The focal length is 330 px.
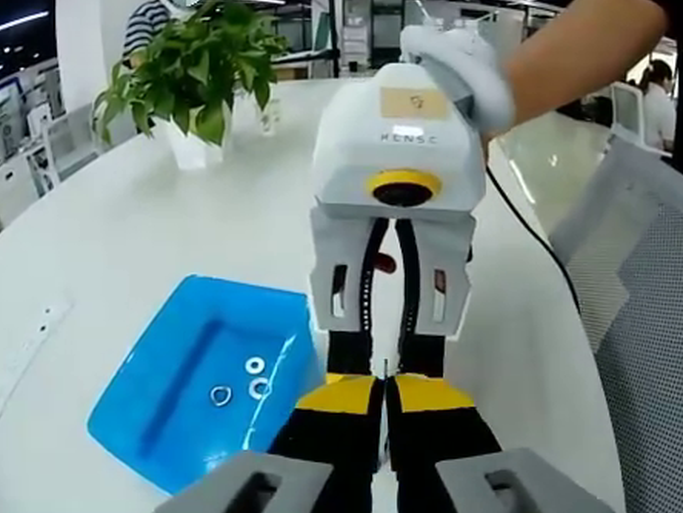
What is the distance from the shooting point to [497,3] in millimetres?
4112

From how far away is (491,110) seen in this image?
4.26 inches

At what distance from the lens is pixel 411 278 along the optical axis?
16.4 centimetres

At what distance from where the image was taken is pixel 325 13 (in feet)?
4.858

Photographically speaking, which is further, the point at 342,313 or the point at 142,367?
the point at 142,367

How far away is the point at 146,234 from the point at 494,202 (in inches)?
20.48

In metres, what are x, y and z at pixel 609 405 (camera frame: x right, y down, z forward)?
(0.236, 0.146, 0.197)

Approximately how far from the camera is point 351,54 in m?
5.495

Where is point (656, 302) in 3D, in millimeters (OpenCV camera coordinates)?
(280, 51, 188)

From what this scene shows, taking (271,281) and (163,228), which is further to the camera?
(163,228)

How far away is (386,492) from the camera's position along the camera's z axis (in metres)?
0.166

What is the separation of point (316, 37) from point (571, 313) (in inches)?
76.20

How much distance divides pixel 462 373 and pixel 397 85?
0.698 feet

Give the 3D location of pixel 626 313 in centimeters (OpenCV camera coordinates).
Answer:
(27.2, 6.4, 22.1)

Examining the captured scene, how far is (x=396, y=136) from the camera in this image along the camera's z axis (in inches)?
3.96

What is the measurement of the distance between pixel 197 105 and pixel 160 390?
46.9cm

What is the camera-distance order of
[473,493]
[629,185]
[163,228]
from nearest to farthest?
1. [473,493]
2. [629,185]
3. [163,228]

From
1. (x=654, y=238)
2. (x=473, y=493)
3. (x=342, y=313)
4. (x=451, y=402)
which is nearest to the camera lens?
(x=473, y=493)

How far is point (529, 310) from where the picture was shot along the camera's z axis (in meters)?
0.270

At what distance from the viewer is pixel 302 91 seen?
1.288m

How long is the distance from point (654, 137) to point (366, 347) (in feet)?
7.229

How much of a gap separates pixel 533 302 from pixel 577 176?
2.919 metres

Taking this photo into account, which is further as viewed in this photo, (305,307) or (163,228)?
(163,228)
